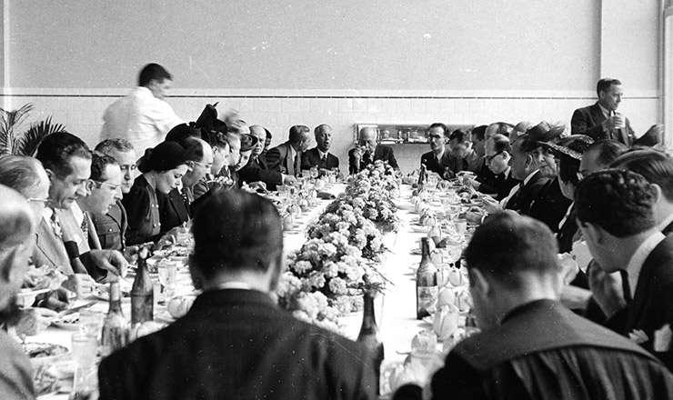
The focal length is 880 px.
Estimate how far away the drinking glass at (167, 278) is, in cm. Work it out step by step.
Endpoints: (167, 260), (167, 296)
Real size ≈ 13.3 cm
Size in pixels = 296 - 260 = 36 px
Distance = focal length * real size / size in pixels = 880 * 13.3 / 36 = 325.1 cm
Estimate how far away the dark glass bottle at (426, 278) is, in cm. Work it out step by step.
Endpoints: (425, 237), (427, 316)
Real size ≈ 26.0 cm
Size in pixels = sqrt((427 - 425)^2 + (316 - 237)^2) = 79 px
Distance = focal length * real size / size in pixels = 880 * 26.0 / 79 = 289.6 cm
